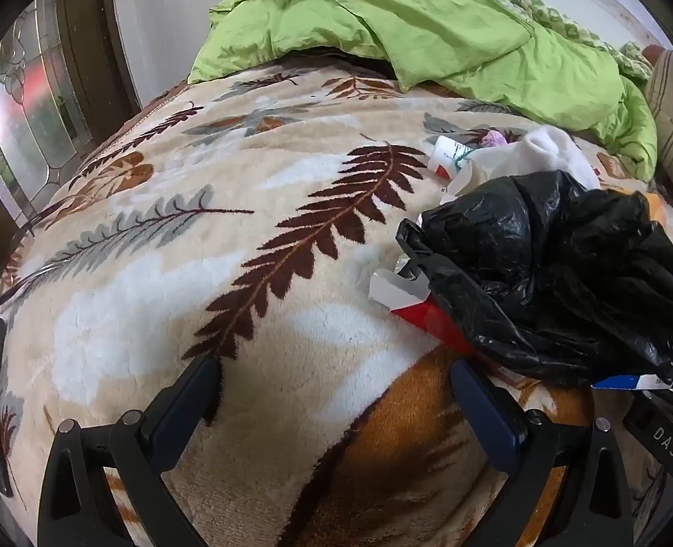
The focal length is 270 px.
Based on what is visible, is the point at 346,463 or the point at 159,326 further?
the point at 159,326

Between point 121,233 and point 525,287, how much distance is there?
9.50 inches

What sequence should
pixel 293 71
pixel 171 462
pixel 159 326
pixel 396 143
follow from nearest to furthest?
pixel 171 462 → pixel 159 326 → pixel 396 143 → pixel 293 71

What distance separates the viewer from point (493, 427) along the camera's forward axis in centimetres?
6.6

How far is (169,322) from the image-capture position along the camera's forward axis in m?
0.12

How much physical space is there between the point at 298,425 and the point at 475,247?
0.290 ft

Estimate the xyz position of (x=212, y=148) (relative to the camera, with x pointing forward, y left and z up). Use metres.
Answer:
(0.226, 0.120, 0.121)

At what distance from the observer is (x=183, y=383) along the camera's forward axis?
8.1 centimetres

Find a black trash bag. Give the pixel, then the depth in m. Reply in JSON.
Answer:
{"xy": [555, 271], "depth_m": 0.068}

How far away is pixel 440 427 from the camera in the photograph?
88 mm

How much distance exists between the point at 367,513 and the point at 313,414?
44 mm

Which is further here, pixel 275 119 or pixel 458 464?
pixel 275 119

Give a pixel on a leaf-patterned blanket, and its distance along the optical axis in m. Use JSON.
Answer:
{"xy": [246, 267], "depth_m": 0.137}

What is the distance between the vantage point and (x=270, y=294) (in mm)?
127

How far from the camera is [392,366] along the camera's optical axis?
0.10m

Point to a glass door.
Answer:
(28,114)

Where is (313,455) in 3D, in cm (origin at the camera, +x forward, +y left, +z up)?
(8.2, 0.8, -6.5)

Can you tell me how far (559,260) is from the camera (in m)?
0.07

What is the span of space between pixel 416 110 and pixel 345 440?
33.7 centimetres

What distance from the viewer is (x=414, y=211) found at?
166 millimetres
